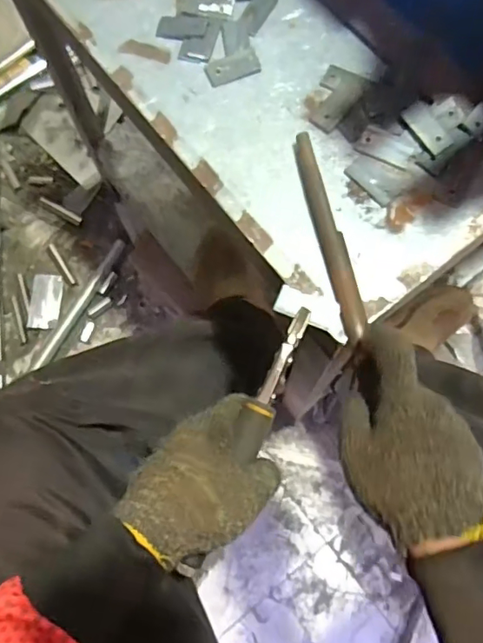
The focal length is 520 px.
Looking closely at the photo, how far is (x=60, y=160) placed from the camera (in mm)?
1055

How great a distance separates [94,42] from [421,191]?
34.1 centimetres

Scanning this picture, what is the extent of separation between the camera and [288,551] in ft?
2.765

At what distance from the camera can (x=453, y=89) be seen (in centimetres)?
45.9

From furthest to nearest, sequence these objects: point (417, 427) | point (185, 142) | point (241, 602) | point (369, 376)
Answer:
point (241, 602) → point (185, 142) → point (369, 376) → point (417, 427)

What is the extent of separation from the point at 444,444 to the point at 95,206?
85.4cm

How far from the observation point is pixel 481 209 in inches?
17.28

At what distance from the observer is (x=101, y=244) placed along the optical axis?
1.008 m

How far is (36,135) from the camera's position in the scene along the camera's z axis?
1075 millimetres

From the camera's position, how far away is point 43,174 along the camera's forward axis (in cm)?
105.2

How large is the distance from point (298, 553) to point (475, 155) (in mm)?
658

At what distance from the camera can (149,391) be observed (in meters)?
0.489

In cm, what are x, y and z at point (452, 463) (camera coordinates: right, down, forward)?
(13.4, 9.0, 33.1)

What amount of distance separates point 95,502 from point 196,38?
16.69 inches

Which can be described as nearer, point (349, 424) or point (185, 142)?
point (349, 424)

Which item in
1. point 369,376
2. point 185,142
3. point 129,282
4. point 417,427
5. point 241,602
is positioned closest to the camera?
point 417,427

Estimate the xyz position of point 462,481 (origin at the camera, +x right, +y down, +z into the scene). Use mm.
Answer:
(139, 101, 326)

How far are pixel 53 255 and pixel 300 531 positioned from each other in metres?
0.673

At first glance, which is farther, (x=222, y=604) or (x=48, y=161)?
(x=48, y=161)

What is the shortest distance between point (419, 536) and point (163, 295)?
743 millimetres

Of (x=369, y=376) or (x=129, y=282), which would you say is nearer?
(x=369, y=376)

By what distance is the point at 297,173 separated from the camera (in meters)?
0.459

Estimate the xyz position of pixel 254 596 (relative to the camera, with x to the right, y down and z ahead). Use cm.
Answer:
(2.0, 43.5, 82.2)
